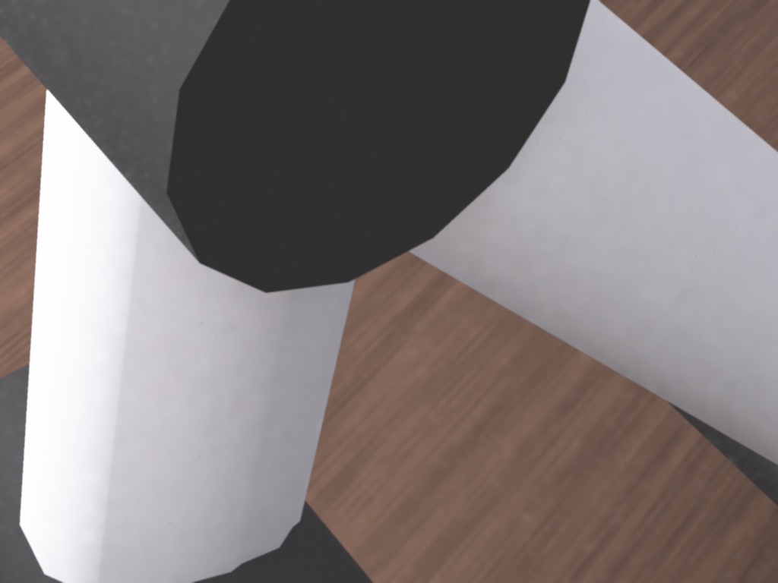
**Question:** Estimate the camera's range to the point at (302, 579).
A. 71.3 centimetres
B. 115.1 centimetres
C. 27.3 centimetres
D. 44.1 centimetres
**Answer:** D. 44.1 centimetres

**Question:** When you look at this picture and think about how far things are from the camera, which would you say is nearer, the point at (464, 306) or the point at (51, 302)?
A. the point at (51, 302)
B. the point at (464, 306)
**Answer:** A. the point at (51, 302)

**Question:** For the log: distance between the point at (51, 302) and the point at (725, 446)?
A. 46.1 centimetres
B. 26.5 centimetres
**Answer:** B. 26.5 centimetres

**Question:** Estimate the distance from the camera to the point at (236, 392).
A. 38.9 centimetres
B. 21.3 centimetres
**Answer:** A. 38.9 centimetres

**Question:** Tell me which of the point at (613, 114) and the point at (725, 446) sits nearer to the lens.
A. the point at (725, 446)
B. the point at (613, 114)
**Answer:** B. the point at (613, 114)

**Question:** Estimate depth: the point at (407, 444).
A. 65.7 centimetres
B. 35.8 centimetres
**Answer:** A. 65.7 centimetres

